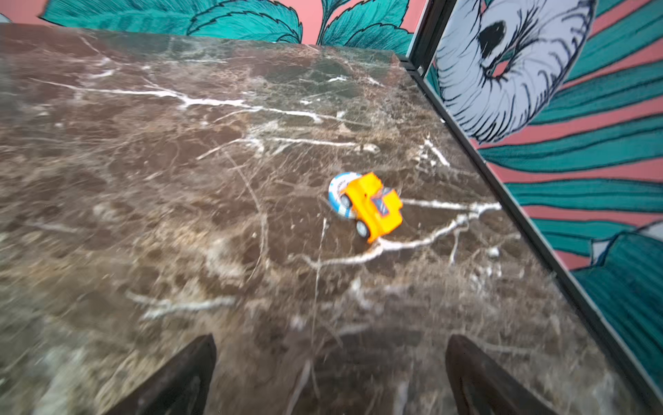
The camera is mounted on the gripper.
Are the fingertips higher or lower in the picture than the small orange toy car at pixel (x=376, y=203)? lower
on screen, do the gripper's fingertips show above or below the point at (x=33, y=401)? above
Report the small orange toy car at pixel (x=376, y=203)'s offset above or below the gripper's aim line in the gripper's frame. up: 2.2 centimetres
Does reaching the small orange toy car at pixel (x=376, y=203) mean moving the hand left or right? right
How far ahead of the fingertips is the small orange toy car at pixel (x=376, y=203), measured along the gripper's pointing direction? 8.3 centimetres
